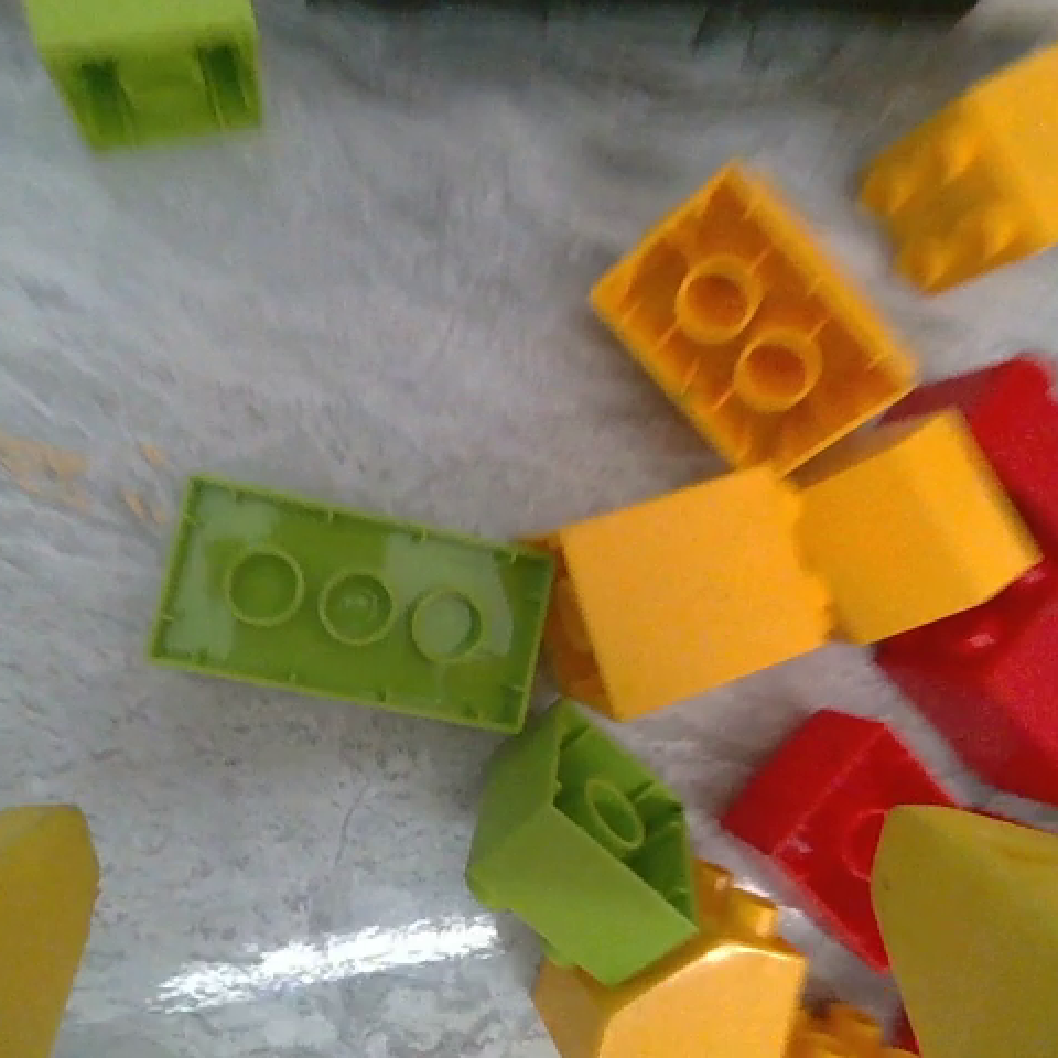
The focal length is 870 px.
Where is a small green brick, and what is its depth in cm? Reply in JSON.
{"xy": [591, 843], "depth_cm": 12.9}
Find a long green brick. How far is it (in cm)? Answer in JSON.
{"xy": [355, 602], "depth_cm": 14.9}
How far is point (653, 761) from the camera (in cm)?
16.8
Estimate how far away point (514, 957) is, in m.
0.161
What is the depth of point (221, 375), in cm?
15.5
